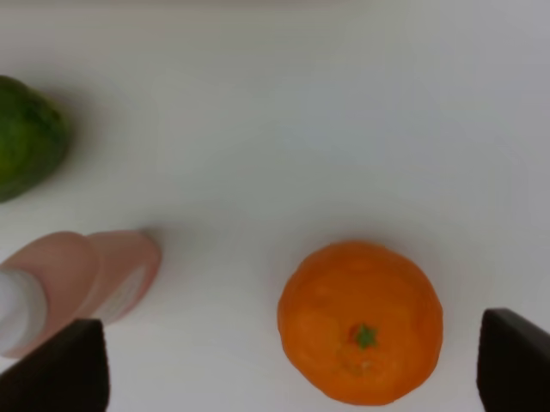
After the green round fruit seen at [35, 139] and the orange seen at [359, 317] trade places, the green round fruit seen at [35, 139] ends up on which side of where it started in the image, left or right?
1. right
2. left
1
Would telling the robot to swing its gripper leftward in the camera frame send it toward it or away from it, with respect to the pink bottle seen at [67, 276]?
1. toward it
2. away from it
1
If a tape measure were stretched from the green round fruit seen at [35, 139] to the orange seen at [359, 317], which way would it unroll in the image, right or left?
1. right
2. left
1
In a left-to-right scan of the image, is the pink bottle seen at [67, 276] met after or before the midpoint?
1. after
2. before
2
